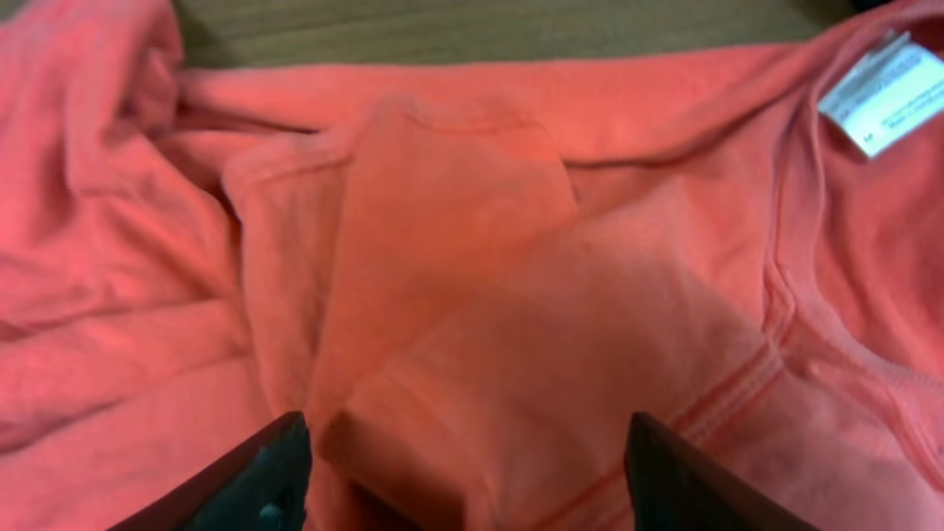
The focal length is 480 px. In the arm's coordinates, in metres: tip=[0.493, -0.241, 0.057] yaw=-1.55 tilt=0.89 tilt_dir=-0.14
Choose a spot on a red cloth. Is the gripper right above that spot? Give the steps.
Red cloth: pixel (369, 300)
Where the gripper would land: (453, 442)
Error right in the image ≈ -0.022 m
Error up in the image ≈ 0.039 m
Image right, in the arm's axes = (cos(yaw), sin(yaw)) = (cos(-1.55), sin(-1.55)) = (0.021, -1.000)
Image up, in the arm's axes = (-sin(yaw), cos(yaw)) = (1.000, 0.021)
Move = error right · image right + error up · image up = -0.022 · (0.021, -1.000) + 0.039 · (1.000, 0.021) = (0.039, 0.023) m
New position = tip + move = (0.493, -0.241) + (0.039, 0.023) = (0.532, -0.218) m
Distance to move = √(0.039² + 0.023²) = 0.045 m
Lined up (within 0.02 m)? 0.045 ≥ 0.02, so no
